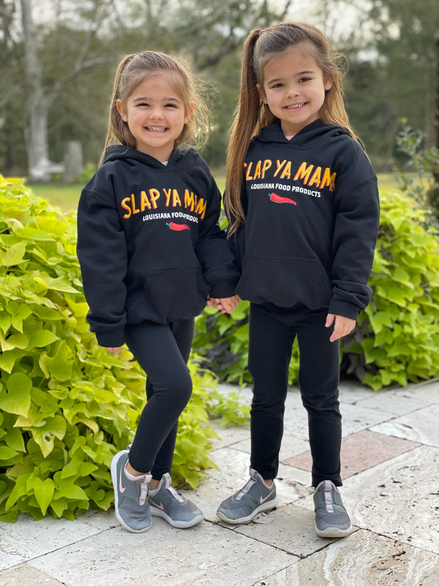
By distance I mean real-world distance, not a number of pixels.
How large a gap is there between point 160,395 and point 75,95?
95.5 feet

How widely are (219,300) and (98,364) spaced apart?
0.61 m

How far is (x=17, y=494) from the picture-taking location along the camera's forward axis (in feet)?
8.09

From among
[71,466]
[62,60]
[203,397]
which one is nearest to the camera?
[71,466]

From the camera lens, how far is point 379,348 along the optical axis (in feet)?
14.4

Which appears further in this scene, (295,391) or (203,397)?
(295,391)

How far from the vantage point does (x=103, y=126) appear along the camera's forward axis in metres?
30.8

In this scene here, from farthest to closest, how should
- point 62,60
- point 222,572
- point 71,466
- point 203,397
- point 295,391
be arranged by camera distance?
1. point 62,60
2. point 295,391
3. point 203,397
4. point 71,466
5. point 222,572

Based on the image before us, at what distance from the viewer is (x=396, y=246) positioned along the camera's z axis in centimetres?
441

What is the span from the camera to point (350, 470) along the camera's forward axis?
3.02 metres

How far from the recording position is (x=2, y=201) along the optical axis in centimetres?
284

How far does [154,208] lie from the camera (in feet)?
7.60

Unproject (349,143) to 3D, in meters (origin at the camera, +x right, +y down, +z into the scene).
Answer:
(0.45, -0.51, 2.29)

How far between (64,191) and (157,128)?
1765 centimetres

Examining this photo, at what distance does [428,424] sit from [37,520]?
6.97 ft

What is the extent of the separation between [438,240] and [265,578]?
3.76m

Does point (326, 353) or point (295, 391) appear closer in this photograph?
point (326, 353)

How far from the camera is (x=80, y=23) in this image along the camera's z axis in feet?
84.2

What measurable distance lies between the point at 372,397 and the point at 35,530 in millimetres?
2357

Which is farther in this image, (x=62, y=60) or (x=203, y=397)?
(x=62, y=60)

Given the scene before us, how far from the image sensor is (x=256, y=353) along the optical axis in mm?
2492

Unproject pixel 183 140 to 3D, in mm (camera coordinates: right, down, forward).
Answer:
(-137, -579, 2529)

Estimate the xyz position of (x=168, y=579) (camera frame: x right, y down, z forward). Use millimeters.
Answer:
(-162, 904, 2104)
